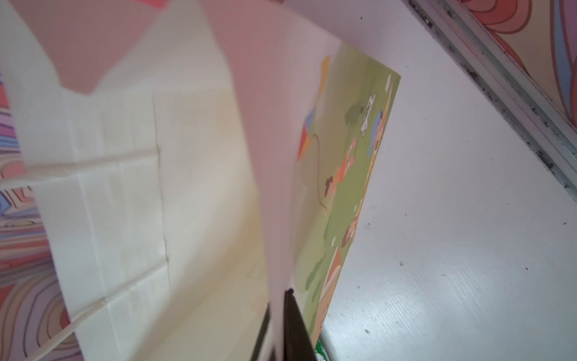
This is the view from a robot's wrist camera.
Need depth of the point at [384, 265] from the camera.
Answer: Somewhere near 364 millimetres.
Find the depth of the point at [520, 347].
Answer: Depth: 313 millimetres.
Compute the depth of the point at [507, 283] in camera coordinates.
Answer: 313 millimetres, roughly.
I'm wondering how far the point at [17, 315] is from the point at [507, 283].
Answer: 1154 millimetres or so.
Looking at this photo, what's the depth of the point at [495, 230]?
Answer: About 314 millimetres from the camera.
